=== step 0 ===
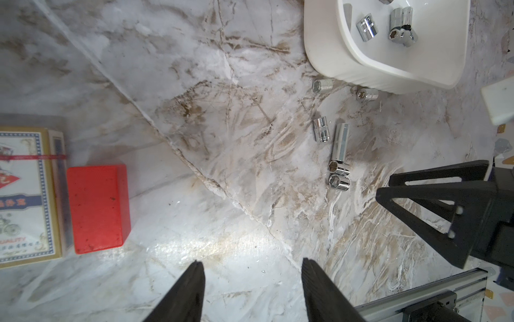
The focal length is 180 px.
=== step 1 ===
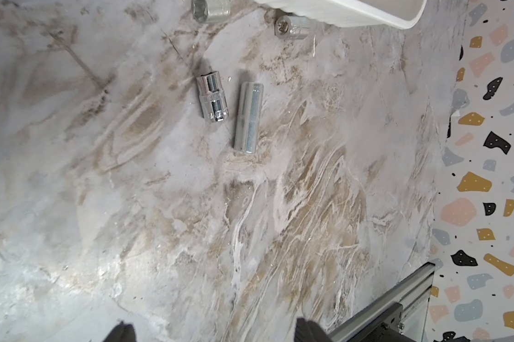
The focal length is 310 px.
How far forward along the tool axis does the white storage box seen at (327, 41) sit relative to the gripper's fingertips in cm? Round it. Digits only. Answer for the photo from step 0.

15

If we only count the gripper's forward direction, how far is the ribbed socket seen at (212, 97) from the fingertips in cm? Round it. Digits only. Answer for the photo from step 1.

13

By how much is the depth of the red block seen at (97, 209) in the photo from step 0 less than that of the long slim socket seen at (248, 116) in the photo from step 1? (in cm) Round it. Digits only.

9

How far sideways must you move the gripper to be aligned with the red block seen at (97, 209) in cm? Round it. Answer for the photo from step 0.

left by 11

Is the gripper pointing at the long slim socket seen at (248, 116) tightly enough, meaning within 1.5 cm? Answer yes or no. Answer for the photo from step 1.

No

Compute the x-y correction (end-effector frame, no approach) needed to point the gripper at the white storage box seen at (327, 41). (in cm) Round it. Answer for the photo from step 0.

right by 7 and up by 11

